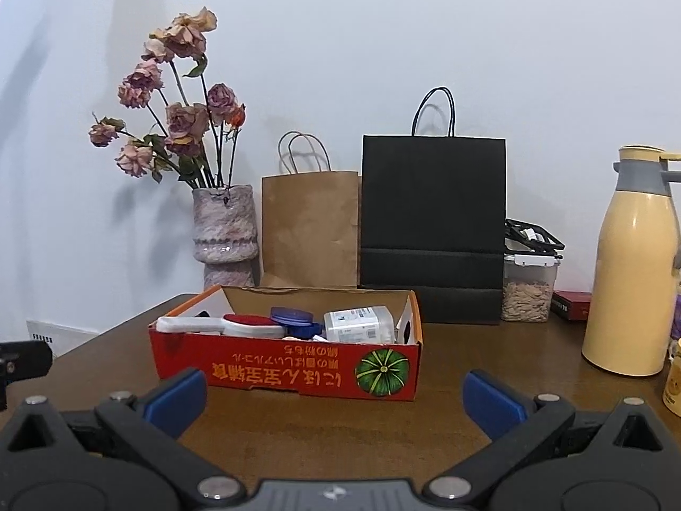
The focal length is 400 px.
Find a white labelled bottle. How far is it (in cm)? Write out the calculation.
Pixel: (359, 324)
Opposite edges: (325, 328), (394, 324)
Span in the image = sqrt((394 - 325)^2 + (328 - 324)^2) = 69 px
Real span ≈ 8.4 cm
Depth = focal length * real span / span in the image = 400 * 8.4 / 69 = 48.7 cm
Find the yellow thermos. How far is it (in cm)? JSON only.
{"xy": [640, 262], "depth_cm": 39.8}
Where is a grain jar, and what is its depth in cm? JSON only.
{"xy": [529, 286], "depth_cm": 64.9}
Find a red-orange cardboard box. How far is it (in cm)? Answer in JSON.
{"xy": [283, 371], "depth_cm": 43.2}
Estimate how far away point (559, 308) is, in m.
0.673
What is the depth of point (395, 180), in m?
0.655
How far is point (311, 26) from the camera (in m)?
0.713
